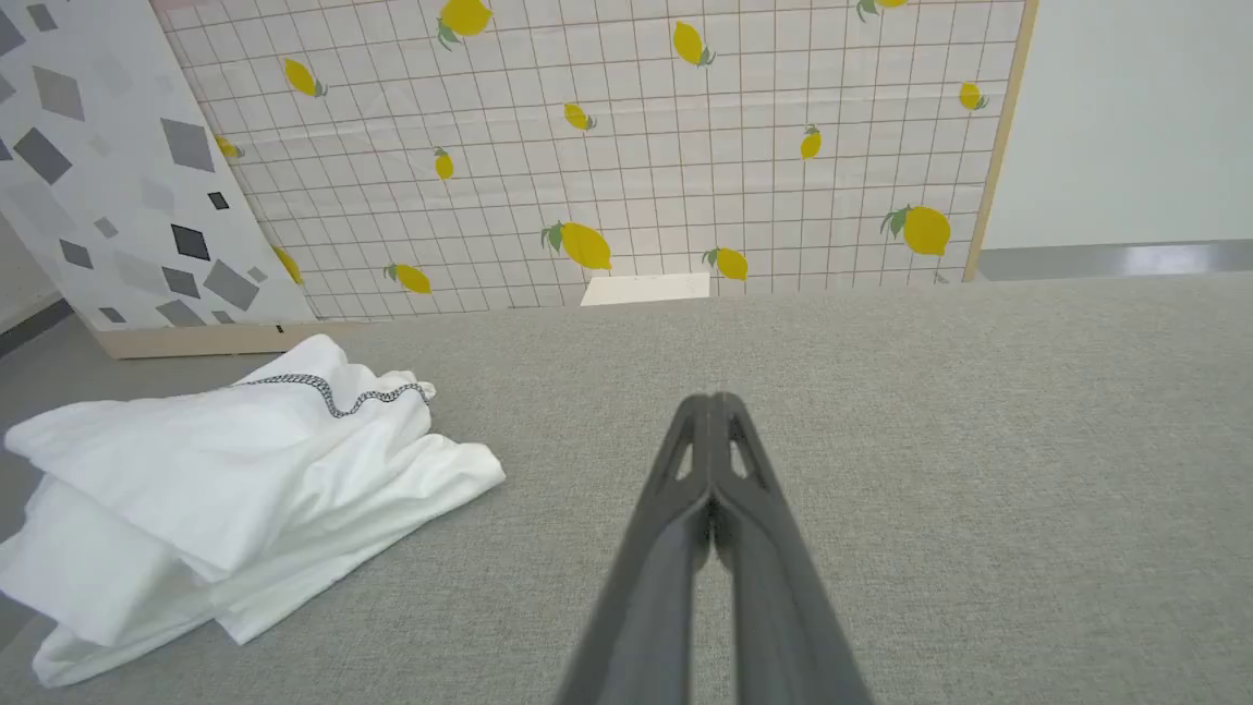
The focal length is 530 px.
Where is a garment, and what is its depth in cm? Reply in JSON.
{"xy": [228, 502], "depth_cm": 19.4}
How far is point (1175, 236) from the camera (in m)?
1.056
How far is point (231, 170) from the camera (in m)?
0.870
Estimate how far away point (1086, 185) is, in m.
1.006
